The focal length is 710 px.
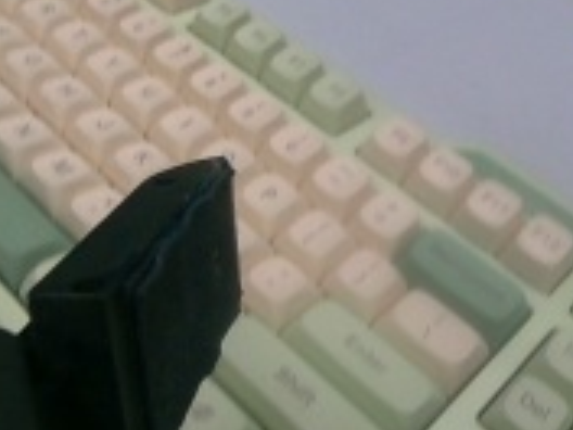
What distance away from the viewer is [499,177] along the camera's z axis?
0.23m

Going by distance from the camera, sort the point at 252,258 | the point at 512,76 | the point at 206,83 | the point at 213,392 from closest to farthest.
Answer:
the point at 213,392
the point at 252,258
the point at 206,83
the point at 512,76

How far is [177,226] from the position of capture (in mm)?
84

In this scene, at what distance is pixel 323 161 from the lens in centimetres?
21.8

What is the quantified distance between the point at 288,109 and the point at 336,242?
0.209 ft

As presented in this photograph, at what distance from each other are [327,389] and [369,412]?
1.1 centimetres

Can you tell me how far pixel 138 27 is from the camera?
0.832 ft

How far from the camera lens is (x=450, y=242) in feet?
0.64

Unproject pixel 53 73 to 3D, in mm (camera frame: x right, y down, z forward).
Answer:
(-72, -45, 238)

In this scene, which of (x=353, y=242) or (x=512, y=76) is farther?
(x=512, y=76)

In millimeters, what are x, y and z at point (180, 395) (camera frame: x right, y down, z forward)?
(-11, 20, 82)

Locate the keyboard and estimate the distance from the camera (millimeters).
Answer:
(135, 86), 234 millimeters

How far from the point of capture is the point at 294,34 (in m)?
0.33

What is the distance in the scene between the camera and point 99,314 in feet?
0.23

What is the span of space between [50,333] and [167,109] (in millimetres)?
167

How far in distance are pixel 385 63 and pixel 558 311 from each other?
0.17 metres

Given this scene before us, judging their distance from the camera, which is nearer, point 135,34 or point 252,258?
point 252,258

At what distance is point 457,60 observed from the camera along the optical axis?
1.099ft
